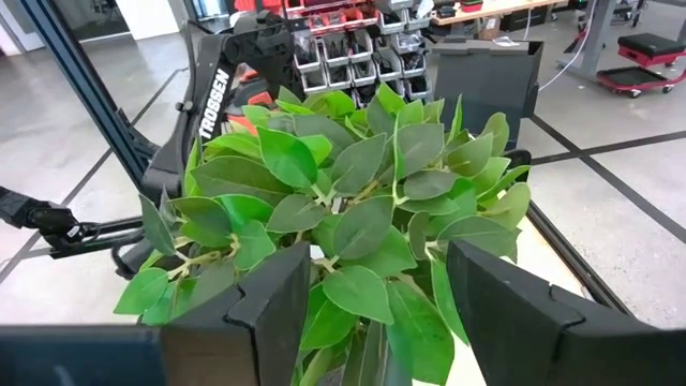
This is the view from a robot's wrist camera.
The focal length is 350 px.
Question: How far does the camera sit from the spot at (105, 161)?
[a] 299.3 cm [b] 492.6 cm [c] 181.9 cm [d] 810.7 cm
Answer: a

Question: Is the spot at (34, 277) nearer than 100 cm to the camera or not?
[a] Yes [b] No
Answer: b

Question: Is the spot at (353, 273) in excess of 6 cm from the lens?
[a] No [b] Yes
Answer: b

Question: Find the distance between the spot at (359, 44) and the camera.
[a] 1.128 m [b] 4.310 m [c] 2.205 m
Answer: c

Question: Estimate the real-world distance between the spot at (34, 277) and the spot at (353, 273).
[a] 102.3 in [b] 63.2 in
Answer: a

